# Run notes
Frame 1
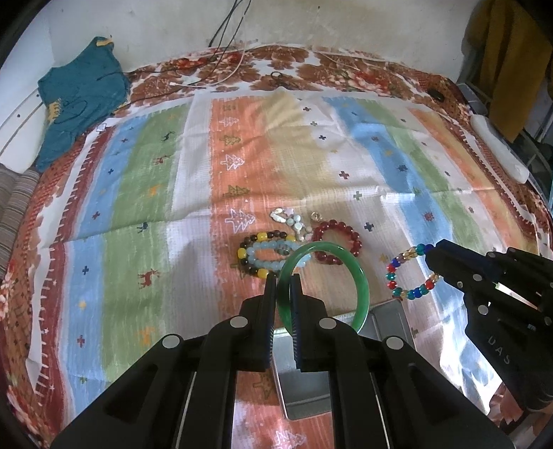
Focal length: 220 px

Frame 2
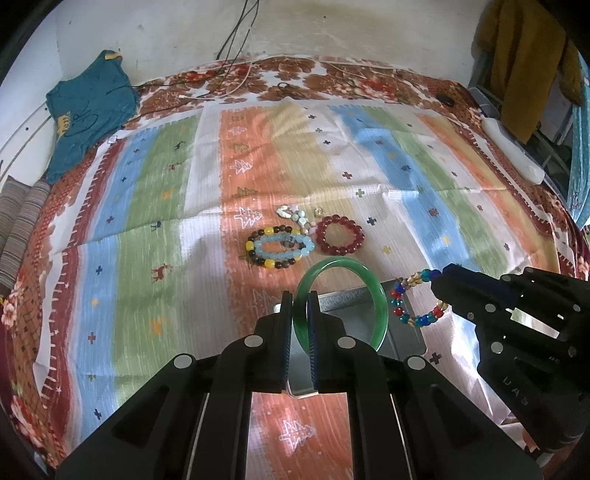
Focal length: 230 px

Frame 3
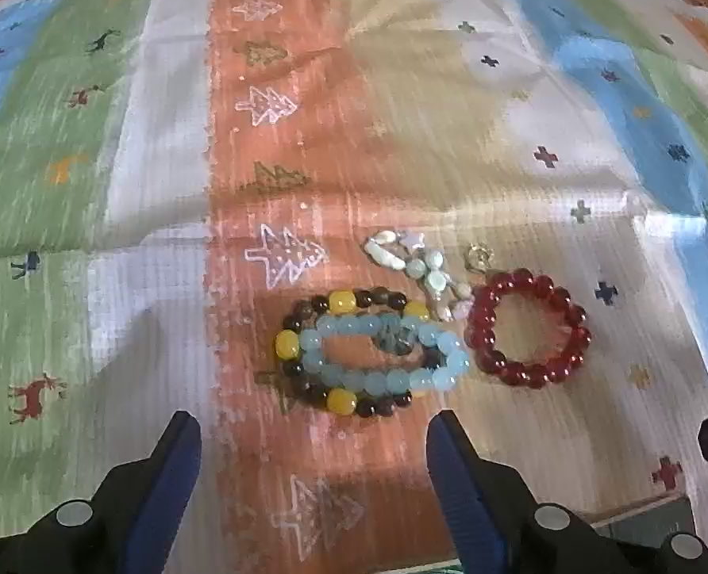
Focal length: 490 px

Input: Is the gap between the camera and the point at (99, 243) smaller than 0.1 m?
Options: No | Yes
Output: No
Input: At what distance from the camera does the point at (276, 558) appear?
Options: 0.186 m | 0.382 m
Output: 0.186 m
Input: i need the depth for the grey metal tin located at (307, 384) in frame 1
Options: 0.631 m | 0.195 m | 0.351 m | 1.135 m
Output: 0.195 m
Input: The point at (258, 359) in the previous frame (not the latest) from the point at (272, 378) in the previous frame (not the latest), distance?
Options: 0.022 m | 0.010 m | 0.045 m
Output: 0.010 m
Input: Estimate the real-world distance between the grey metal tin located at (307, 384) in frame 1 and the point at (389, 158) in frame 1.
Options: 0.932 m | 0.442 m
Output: 0.442 m
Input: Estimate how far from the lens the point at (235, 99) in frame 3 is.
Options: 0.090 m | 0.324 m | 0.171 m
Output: 0.324 m
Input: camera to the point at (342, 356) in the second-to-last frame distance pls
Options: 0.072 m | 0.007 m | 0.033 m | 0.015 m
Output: 0.072 m
